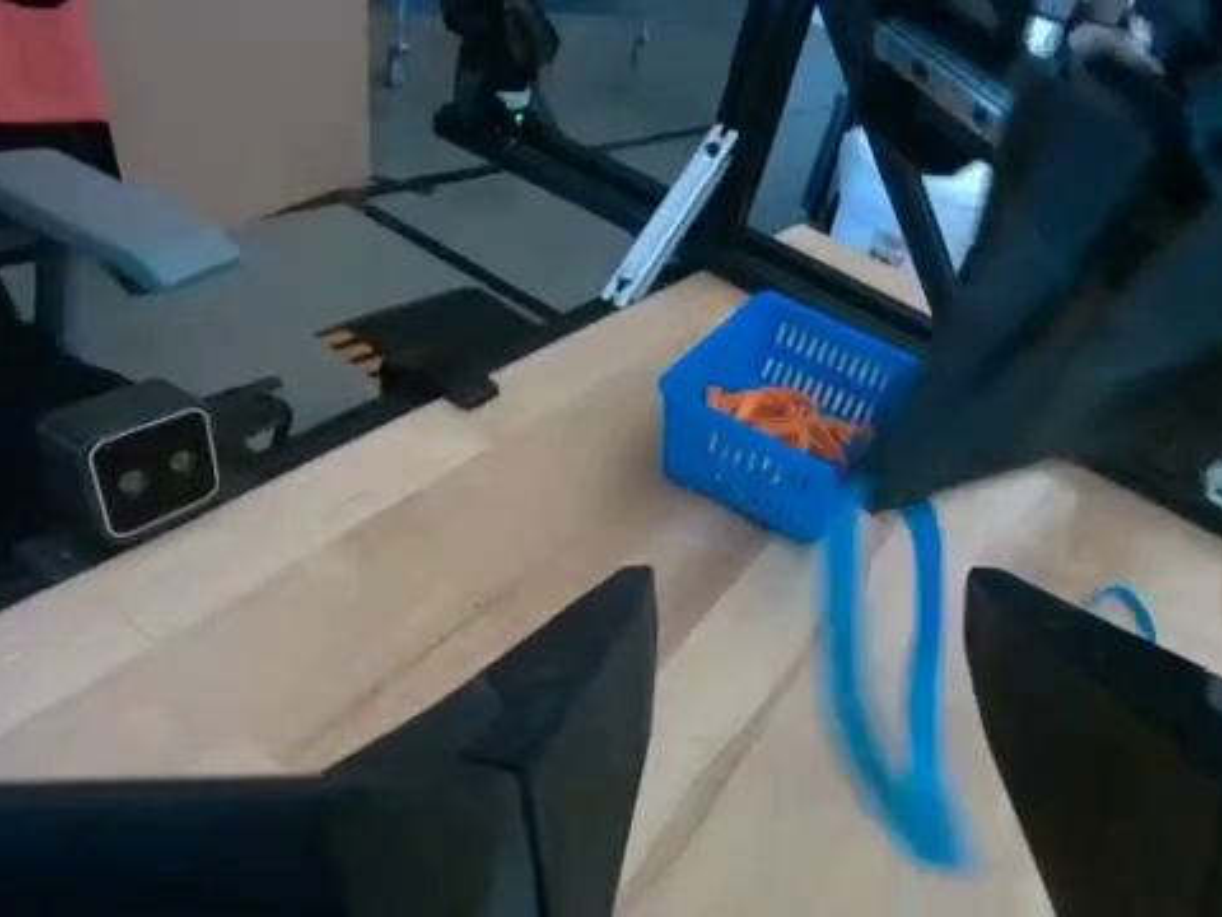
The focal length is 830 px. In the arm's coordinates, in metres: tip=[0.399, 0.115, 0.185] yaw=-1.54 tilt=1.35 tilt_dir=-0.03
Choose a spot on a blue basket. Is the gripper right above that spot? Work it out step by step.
Blue basket: pixel (775, 345)
Going straight down, the gripper lands: below the image
Gap right in the image ≈ 0.052 m
Gap up in the image ≈ 0.388 m
Image right, in the arm's axes = (cos(yaw), sin(yaw)) = (cos(-1.54), sin(-1.54)) = (0.031, -1.000)
Image up, in the arm's axes = (-sin(yaw), cos(yaw)) = (1.000, 0.031)
Move = gap right * image right + gap up * image up = 0.052 * (0.031, -1.000) + 0.388 * (1.000, 0.031) = (0.390, -0.040) m
Goal = tip + move = (0.399, 0.115) + (0.390, -0.040) = (0.789, 0.075) m
Length of the move = sqrt(0.390^2 + (-0.040)^2) = 0.392 m
Lined up (within 0.02 m)? 0.392 >= 0.02, so no
